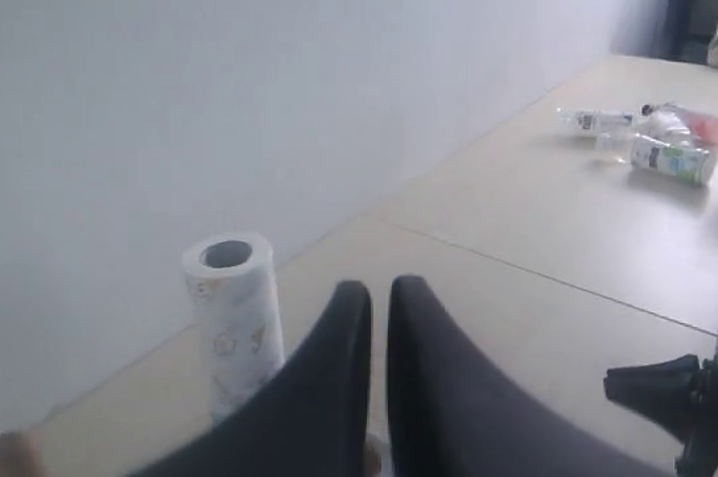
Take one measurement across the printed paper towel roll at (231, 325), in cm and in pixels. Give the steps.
Physical span ≈ 7.1 cm
Edges: (202, 331), (278, 317)
Apparent span = √((278 - 202)² + (331 - 317)²) = 77 px
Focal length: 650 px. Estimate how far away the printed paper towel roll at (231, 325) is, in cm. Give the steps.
Distance from the camera = focal length × physical span / apparent span = 650 × 7.1 / 77 = 59.9 cm
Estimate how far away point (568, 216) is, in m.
1.102
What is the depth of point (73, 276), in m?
0.718
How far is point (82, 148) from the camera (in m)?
0.683
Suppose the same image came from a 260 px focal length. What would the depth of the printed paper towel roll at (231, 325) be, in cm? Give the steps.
Distance from the camera = focal length × physical span / apparent span = 260 × 7.1 / 77 = 24.0 cm
